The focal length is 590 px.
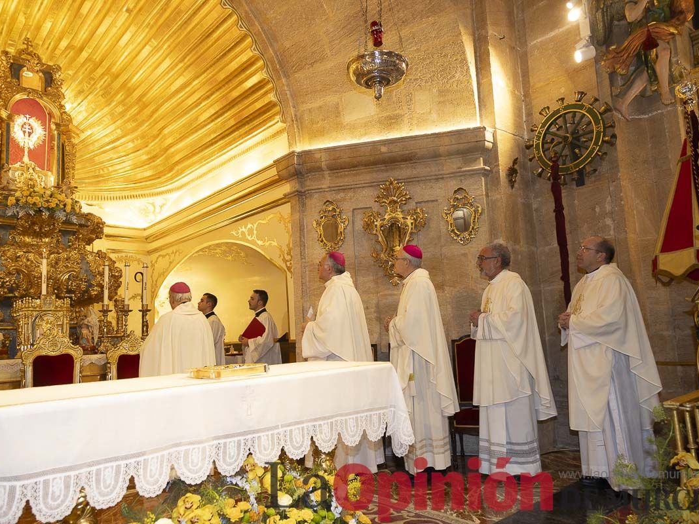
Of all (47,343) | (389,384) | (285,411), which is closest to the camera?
(285,411)

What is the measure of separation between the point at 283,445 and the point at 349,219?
13.5ft

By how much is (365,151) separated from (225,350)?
5194 mm

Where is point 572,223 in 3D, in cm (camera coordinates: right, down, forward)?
(242, -42, 644)

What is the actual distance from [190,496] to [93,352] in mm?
5576

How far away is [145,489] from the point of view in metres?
2.45

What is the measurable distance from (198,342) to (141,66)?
6.12m

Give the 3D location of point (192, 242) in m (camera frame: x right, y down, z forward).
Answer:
(-2.96, -0.38, 10.97)

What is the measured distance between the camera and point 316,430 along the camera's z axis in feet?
10.4

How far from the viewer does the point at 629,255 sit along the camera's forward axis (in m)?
5.96

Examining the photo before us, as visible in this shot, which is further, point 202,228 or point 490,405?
point 202,228

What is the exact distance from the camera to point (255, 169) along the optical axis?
31.0 ft

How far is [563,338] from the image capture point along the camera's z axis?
210 inches

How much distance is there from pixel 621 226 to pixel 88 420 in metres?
5.41

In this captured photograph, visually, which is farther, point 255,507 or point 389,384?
point 389,384

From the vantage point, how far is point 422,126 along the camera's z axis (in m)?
6.69

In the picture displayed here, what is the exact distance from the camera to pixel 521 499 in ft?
13.6

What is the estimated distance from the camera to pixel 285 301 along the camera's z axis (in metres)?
9.60

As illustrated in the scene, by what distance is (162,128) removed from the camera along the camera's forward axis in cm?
1079

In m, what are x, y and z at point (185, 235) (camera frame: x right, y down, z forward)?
(-3.14, -0.51, 11.12)

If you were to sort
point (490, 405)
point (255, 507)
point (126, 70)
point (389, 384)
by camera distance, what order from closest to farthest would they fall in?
point (255, 507) < point (389, 384) < point (490, 405) < point (126, 70)

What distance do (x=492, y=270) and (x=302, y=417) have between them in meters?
2.70

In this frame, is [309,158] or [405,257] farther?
[309,158]
